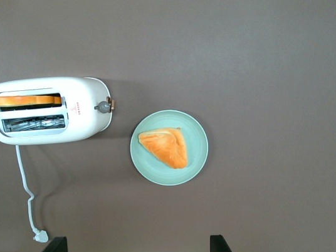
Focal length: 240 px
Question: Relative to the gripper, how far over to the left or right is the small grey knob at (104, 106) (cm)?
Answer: left 9.5

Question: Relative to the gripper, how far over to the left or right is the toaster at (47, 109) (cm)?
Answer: left 20.6

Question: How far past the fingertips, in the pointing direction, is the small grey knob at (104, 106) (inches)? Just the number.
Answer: 13.4

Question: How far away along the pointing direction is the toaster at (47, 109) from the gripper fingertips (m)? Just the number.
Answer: 0.331

